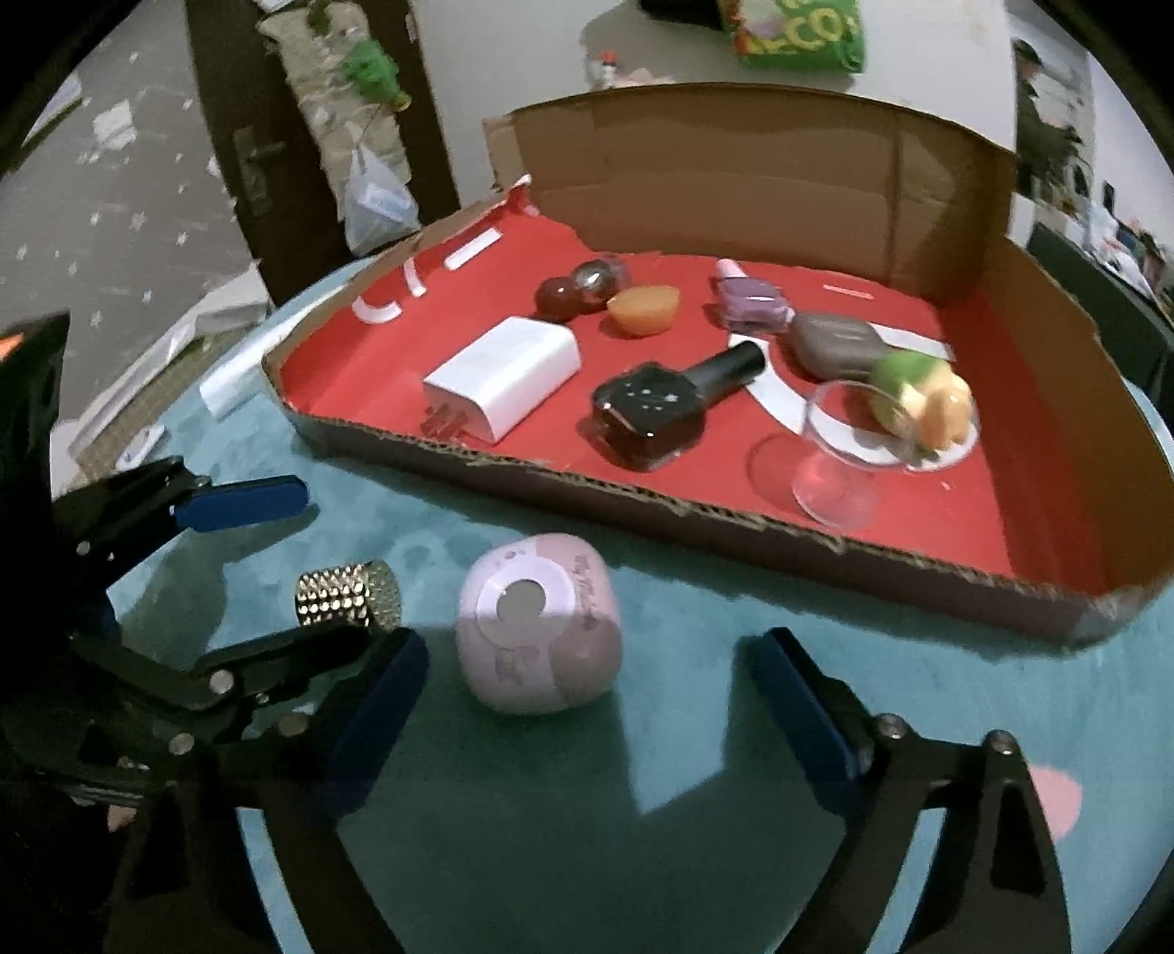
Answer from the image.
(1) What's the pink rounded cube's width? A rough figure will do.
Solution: 4 cm
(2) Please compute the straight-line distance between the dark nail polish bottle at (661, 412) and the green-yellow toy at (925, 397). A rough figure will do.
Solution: 10 cm
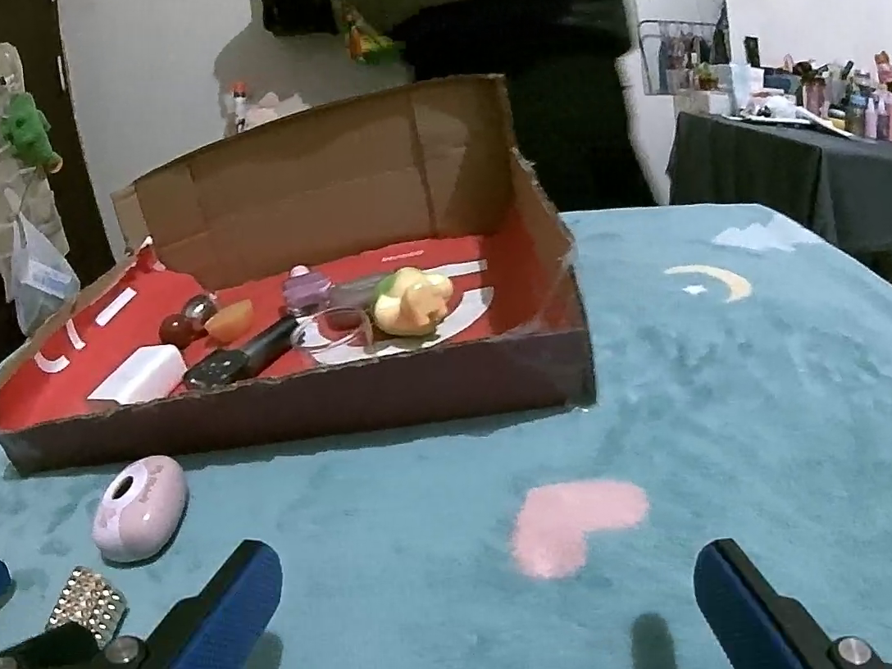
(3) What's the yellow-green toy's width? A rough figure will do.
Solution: 4 cm
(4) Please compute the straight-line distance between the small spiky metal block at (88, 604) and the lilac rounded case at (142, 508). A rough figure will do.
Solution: 5 cm
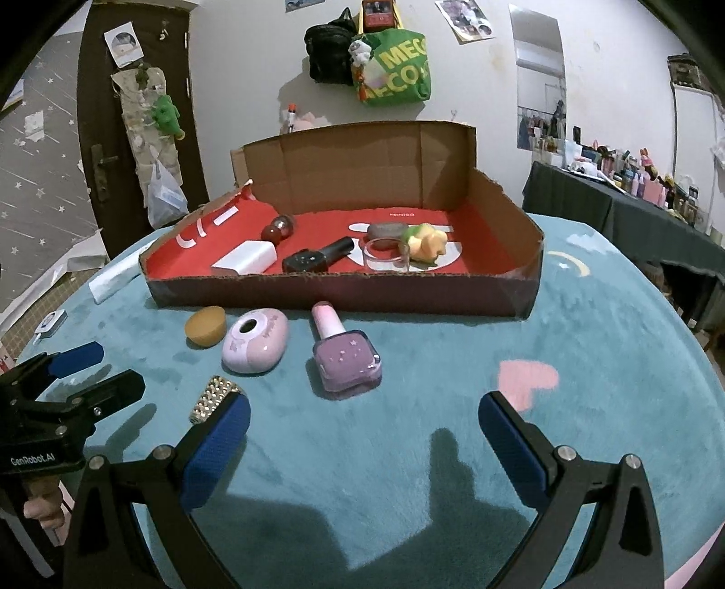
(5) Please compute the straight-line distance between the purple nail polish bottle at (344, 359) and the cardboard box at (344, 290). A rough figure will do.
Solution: 6 cm
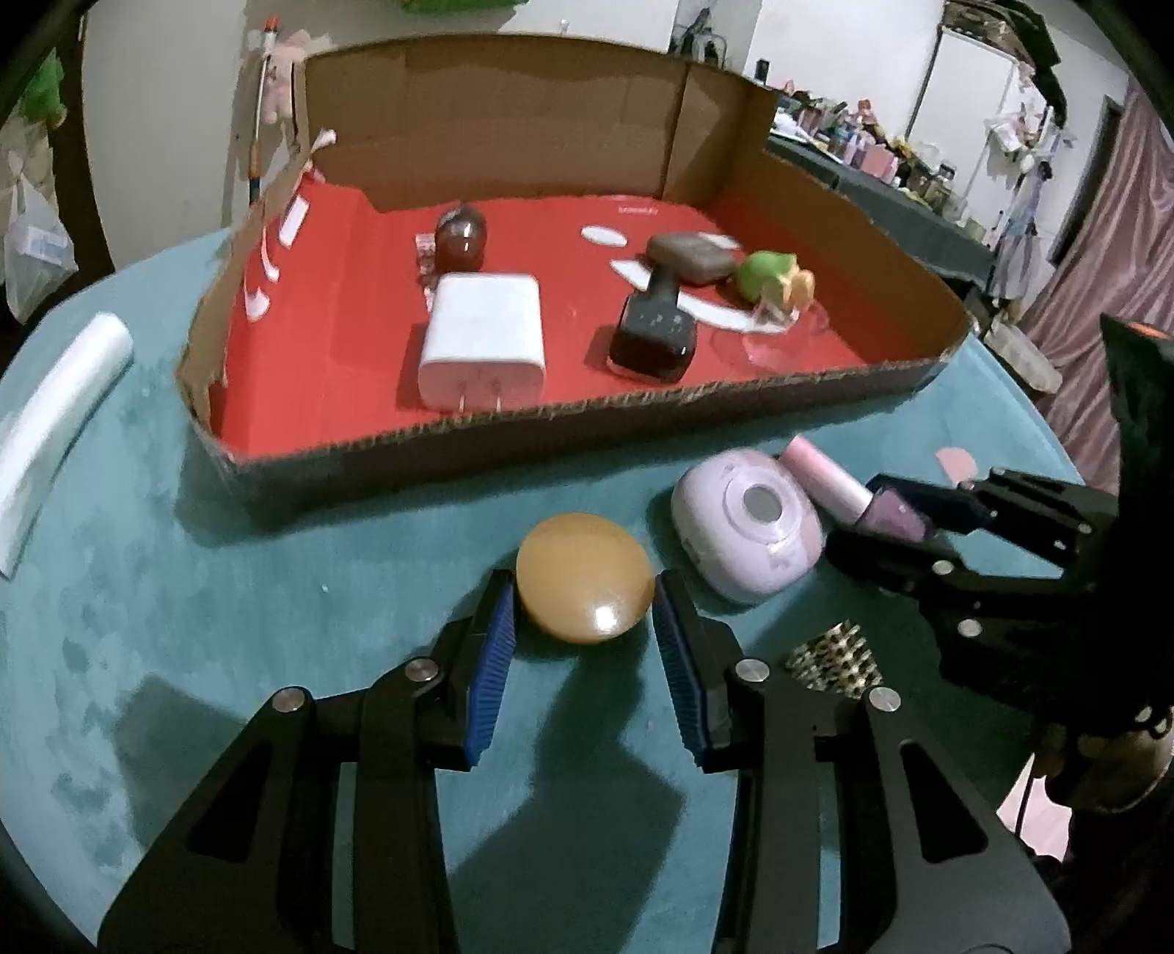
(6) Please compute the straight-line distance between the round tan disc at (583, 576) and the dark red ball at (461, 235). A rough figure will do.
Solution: 19 cm
